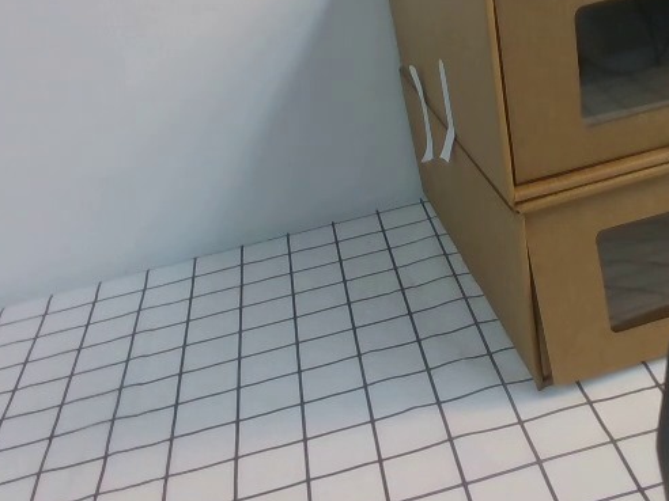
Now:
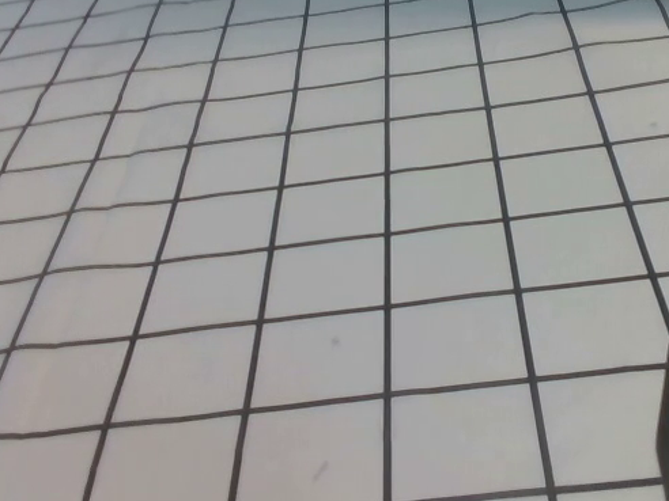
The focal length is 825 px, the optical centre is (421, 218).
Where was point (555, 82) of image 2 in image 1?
[438, 475]
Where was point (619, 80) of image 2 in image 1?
[485, 470]
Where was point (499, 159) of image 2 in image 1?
out of view
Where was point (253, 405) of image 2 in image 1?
out of view
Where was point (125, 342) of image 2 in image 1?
out of view
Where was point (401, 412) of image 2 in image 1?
out of view
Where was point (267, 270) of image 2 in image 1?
out of view
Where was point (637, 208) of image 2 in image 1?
out of view
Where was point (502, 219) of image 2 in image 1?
out of view
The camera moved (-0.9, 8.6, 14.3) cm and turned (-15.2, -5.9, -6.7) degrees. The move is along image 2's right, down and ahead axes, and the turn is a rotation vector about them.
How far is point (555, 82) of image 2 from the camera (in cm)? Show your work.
Same point in image 1: (438, 475)
Lens distortion: small
Without the rotation = (438, 475) rotated by (15.2, 5.9, 6.7) degrees = (505, 254)
Shift in y = 254 − 82 = 172 px
Pixels from centre = 254 − 218 = 36 px
Depth = (focal length × move down − pixels from centre × move ahead) / shift = (825 × 8.6 − 36 × 14.3) / 172 = (7095 − 514.8) / 172 = 6580.2 / 172 = 38.3 cm
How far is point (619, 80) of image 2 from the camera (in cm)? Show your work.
Same point in image 1: (485, 470)
Lens distortion: small
Without the rotation = (485, 470) rotated by (15.2, 5.9, 6.7) degrees = (550, 256)
Shift in y = 256 − 80 = 176 px
Pixels from centre = 256 − 218 = 38 px
Depth = (focal length × move down − pixels from centre × move ahead) / shift = (825 × 8.6 − 38 × 14.3) / 176 = (7095 − 543.4) / 176 = 6551.6 / 176 = 37.2 cm
